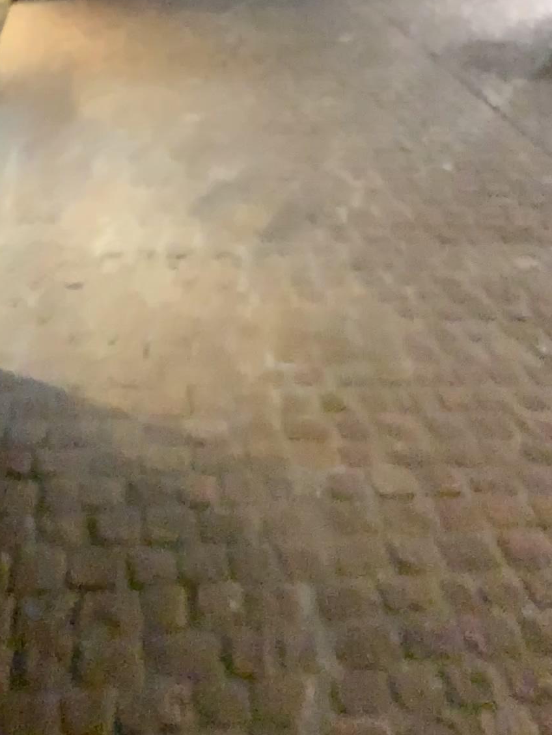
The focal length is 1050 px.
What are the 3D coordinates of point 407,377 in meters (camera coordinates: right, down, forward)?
(0.32, 0.02, 2.59)

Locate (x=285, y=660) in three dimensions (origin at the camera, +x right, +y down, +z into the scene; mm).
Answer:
(15, 482, 1769)

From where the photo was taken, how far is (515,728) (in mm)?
1692

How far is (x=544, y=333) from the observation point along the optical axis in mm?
2846

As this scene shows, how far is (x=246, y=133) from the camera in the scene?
4093mm

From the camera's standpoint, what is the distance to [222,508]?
6.88 ft

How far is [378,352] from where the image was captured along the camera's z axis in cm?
268

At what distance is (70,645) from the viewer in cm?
175

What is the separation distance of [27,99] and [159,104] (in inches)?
21.4

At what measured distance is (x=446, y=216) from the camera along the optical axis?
352 cm

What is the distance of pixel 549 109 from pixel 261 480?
318 centimetres

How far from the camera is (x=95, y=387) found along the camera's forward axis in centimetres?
243

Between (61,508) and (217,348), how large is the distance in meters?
0.72

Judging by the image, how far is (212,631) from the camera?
181cm

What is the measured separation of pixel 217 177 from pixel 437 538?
6.40ft

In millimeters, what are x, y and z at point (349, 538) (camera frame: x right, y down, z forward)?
(139, 326, 2045)
